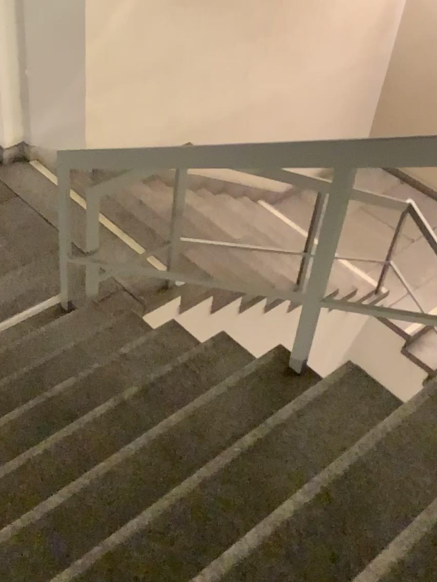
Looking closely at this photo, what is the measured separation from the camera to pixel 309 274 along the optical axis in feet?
8.19

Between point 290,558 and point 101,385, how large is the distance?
134 centimetres

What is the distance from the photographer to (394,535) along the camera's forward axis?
197 cm

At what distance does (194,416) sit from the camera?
9.04 feet

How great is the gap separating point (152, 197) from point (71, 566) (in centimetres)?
256

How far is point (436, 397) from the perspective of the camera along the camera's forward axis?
7.97ft

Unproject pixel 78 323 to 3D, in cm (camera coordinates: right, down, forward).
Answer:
(-67, 16, 388)

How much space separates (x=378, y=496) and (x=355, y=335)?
2.11 feet

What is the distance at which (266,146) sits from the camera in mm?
2548

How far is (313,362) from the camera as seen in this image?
2.65m

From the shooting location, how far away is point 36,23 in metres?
4.75

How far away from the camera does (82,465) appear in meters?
2.64

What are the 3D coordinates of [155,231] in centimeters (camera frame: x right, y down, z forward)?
(-34, -32, 433)

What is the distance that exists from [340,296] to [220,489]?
0.71 meters

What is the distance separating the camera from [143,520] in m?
2.30

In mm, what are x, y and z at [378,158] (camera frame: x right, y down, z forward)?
(440, -364, 2218)
